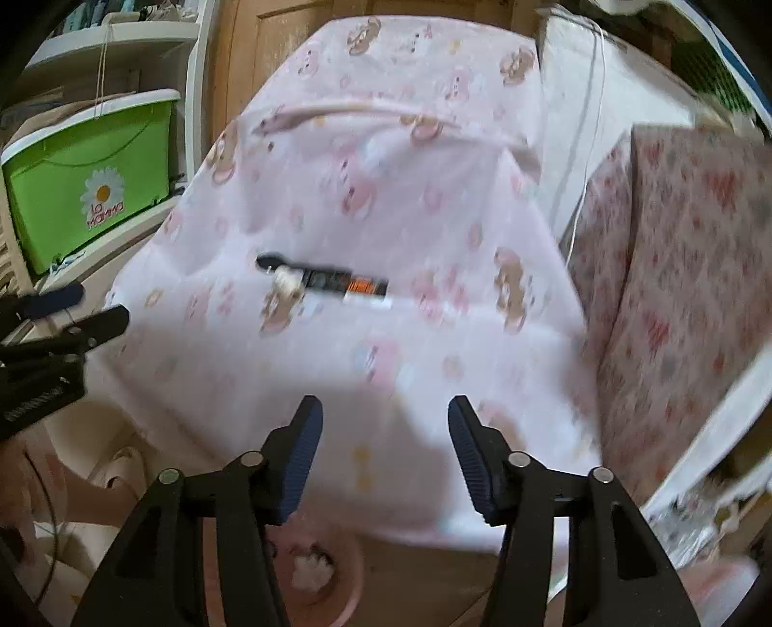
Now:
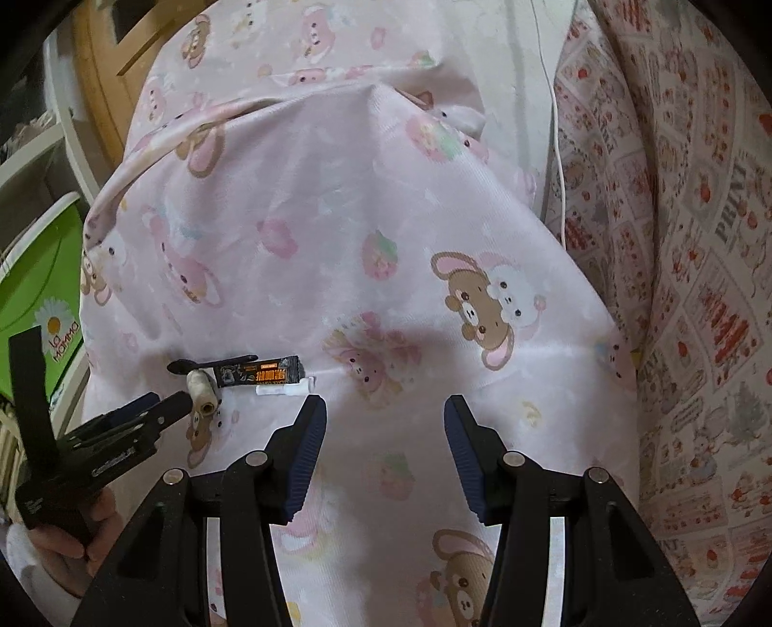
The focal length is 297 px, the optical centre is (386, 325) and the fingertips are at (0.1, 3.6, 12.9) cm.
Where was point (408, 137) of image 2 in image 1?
[510, 183]
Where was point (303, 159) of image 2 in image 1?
[467, 166]
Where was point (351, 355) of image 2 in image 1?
[425, 293]
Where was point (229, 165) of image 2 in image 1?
[434, 146]
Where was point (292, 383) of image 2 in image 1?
[377, 298]
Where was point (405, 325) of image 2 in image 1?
[469, 284]
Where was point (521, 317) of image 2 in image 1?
[534, 303]
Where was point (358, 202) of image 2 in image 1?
[478, 202]
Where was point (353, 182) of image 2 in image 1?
[480, 190]
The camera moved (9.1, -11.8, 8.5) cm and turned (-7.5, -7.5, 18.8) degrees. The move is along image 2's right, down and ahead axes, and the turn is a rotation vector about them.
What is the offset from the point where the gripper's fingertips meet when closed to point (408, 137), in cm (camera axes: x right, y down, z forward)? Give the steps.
Same point in image 1: (510, 183)
Lens distortion: too large to triangulate
Depth ≈ 14.6 cm
Right of the camera ≈ 1.3 cm
Down from the camera ≈ -10.8 cm
From the fingertips = (right, down, depth) - fingertips = (1.3, -10.8, 14.6) - (0.1, 3.6, 12.9) = (1.2, -14.4, 1.7) cm
Is that point where the fingertips would close? no
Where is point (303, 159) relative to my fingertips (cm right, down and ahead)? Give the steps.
Same point in image 1: (467, 166)
Lens distortion: too large to triangulate
Depth ≈ 12.8 cm
Right of the camera ≈ -4.2 cm
Down from the camera ≈ -8.3 cm
From the fingertips = (right, down, depth) - fingertips = (-4.2, -8.3, 12.8) - (0.1, 3.6, 12.9) = (-4.3, -11.9, -0.1) cm
Is that point where the fingertips would close? no
